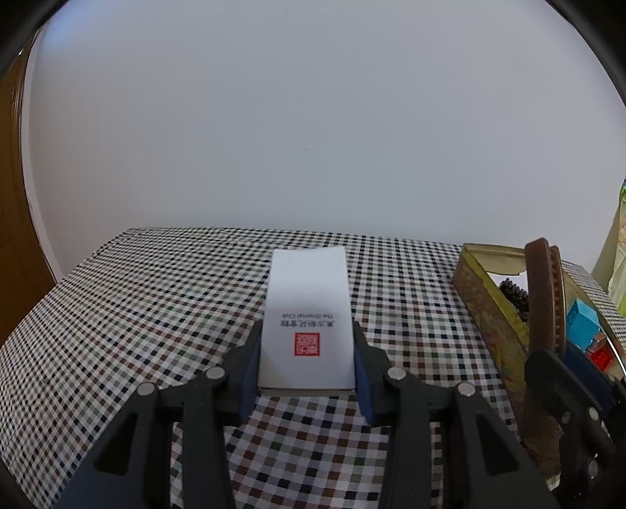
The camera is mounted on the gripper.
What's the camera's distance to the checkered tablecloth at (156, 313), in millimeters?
about 231 mm
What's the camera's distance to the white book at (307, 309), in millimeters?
about 113 mm
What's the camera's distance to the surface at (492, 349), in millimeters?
about 165 mm
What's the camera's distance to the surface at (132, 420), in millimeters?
about 47 mm
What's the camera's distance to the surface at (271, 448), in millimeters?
about 118 mm
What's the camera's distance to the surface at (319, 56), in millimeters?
about 240 mm
